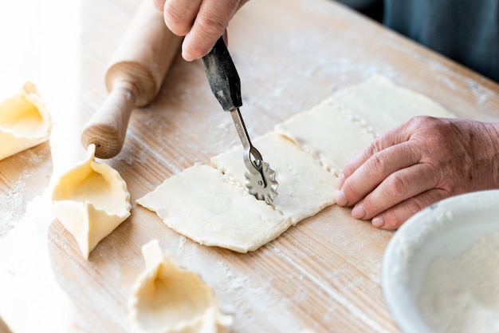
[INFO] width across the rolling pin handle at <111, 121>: 3.3 centimetres
